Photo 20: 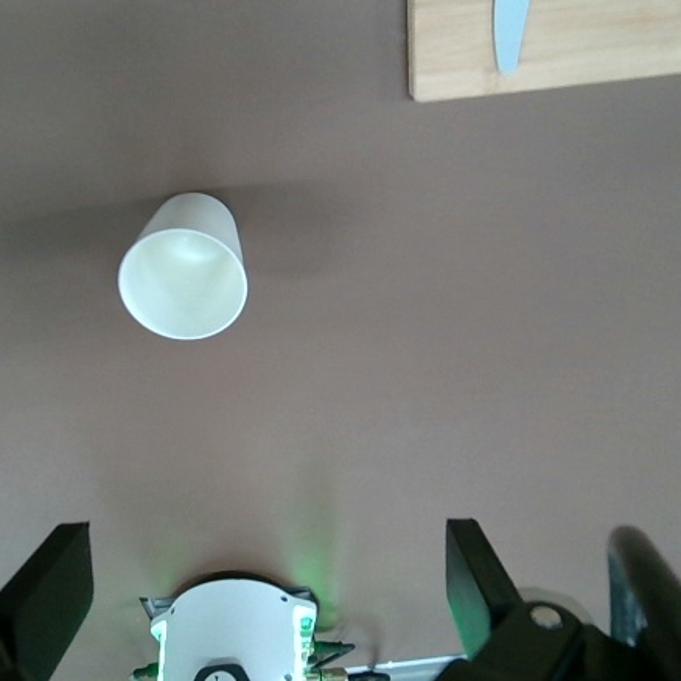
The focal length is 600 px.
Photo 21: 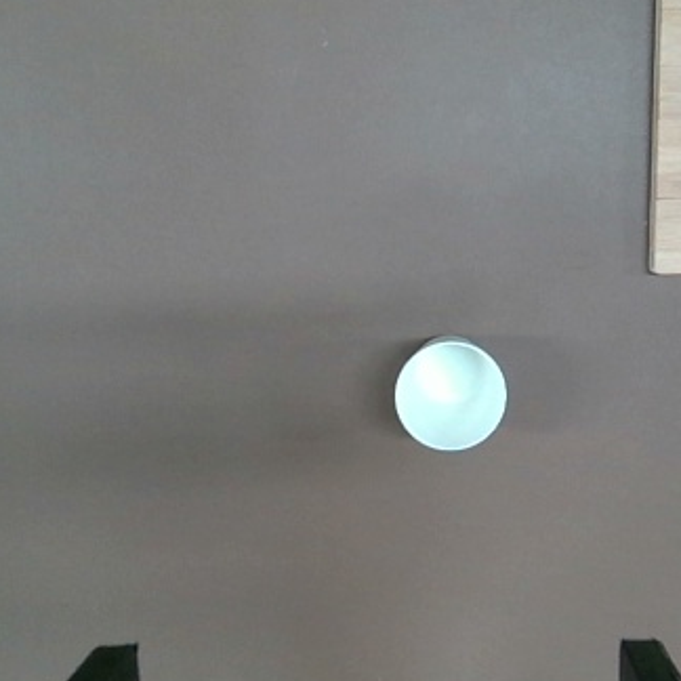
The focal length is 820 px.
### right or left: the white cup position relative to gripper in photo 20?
Left

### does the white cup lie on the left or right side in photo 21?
Right

